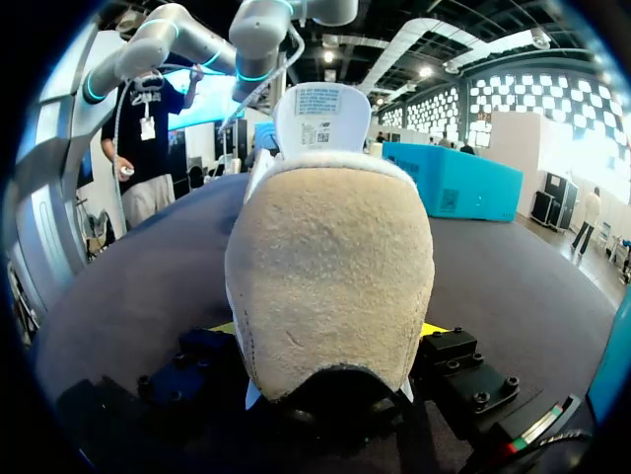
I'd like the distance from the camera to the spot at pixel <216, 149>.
3.81 m
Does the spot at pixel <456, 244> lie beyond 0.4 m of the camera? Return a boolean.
false
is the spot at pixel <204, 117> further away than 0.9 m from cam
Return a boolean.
true
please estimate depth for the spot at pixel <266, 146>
2.69 m
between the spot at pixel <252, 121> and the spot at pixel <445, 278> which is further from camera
the spot at pixel <252, 121>
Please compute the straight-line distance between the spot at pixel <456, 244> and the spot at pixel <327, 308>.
0.29 m
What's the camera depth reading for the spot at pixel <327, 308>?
0.06 m
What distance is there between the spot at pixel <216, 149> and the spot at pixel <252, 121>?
1.42 m
